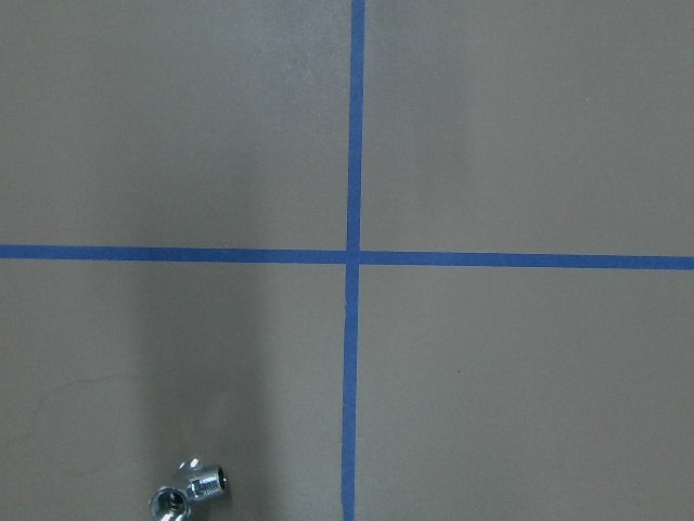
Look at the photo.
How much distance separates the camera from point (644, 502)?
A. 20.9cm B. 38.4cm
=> B
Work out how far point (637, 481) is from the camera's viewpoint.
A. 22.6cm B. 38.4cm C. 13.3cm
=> B
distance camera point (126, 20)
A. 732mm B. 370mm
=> B
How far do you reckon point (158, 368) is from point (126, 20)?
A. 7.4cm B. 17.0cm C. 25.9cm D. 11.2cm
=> C
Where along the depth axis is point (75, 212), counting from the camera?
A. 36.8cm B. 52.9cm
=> A
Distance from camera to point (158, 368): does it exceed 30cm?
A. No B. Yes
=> B
